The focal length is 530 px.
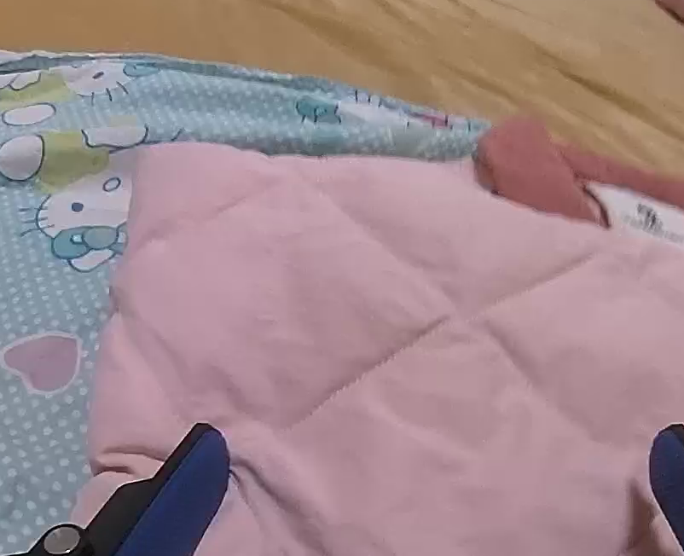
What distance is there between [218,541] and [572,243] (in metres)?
0.150

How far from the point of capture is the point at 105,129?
263 mm

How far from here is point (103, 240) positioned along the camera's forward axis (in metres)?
0.238

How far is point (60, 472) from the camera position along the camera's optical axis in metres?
0.162

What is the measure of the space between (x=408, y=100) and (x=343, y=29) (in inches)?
4.92

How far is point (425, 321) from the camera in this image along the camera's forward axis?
0.484 feet

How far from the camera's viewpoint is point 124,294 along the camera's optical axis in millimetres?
155

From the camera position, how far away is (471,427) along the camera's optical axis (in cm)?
12.7

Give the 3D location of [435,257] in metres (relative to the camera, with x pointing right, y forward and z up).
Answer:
(0.029, 0.162, 0.006)

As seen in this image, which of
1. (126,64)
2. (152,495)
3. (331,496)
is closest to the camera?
(152,495)

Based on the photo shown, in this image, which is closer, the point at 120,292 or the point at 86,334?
the point at 120,292

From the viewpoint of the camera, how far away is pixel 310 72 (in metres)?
0.377

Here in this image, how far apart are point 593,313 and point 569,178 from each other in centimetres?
12.9

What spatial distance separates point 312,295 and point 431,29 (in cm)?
43.8

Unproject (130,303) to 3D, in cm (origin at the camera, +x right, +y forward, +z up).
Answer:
(-6.5, 15.2, -0.7)

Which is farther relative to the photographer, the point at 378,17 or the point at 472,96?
the point at 378,17

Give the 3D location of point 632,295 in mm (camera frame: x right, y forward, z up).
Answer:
(100, 162, -6)

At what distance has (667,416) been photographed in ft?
0.423

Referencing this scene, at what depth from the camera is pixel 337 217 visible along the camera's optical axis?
0.562 ft

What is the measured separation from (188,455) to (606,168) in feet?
1.057

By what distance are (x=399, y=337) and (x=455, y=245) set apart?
1.59 inches

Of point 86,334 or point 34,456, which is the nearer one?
point 34,456

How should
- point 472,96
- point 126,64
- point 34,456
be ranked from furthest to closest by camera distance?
point 472,96 > point 126,64 > point 34,456
